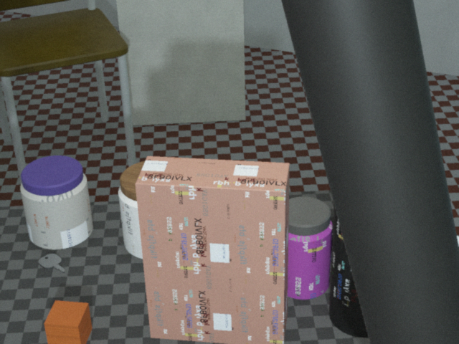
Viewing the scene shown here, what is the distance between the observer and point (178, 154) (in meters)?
3.042

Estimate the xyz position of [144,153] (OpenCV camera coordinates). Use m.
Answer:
(-0.311, -0.067, 3.053)

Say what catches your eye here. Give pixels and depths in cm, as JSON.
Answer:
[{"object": "jar", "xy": [56, 202], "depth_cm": 103.1}, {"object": "block", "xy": [68, 323], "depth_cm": 90.0}]

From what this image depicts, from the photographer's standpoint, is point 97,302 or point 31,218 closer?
point 97,302

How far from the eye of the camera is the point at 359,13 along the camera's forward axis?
440mm

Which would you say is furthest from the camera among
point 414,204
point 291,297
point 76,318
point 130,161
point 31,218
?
point 130,161

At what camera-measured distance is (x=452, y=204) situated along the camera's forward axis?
272.4 centimetres

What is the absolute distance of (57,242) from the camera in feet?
3.485

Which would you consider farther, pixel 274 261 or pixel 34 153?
pixel 34 153

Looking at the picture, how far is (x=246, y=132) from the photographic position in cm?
317.0

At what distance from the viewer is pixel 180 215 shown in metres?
0.837

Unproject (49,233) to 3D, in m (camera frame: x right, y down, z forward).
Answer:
(-0.228, 0.077, 1.055)

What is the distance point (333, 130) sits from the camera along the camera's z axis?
0.483 m

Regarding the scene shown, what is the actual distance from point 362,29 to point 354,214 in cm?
12.1

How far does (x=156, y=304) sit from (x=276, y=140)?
87.92 inches

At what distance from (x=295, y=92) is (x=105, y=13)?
1.181 metres

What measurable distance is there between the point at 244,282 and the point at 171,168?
0.142 metres

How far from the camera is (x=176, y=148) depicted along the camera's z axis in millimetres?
3078
